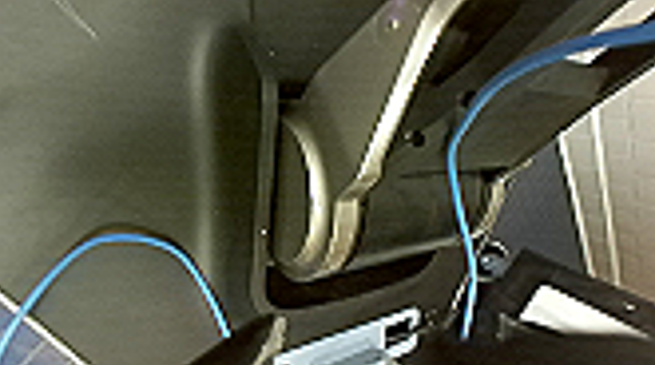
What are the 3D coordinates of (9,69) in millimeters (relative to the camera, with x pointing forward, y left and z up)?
(184, 167, 60)

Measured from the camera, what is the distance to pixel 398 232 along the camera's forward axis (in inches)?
9.38

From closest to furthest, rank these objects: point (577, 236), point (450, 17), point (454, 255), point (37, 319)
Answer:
point (450, 17) < point (37, 319) < point (454, 255) < point (577, 236)

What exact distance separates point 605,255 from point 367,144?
195.8 cm

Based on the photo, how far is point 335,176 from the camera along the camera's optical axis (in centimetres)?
20.2

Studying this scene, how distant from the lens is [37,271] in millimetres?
200

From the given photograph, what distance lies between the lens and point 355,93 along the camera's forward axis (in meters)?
0.190

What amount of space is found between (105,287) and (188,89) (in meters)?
0.138

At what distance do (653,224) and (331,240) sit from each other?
5.289ft

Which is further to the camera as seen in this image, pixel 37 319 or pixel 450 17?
pixel 37 319

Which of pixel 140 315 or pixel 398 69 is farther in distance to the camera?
pixel 140 315

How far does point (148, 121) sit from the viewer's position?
0.223 m

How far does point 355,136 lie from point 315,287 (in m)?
0.174

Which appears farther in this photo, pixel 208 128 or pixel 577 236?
pixel 577 236

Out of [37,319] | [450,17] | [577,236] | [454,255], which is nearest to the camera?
[450,17]

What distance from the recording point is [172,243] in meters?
0.241

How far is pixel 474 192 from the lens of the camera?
0.264 m

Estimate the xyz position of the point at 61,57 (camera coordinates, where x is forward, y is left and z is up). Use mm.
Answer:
(196, 148, 70)

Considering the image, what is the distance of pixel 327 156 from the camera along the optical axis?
207 millimetres

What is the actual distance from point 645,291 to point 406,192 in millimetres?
2078

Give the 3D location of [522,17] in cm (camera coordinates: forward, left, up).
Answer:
(13.6, -7.3, 6.2)

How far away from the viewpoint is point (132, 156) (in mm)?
221

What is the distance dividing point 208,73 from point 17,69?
10.0 centimetres
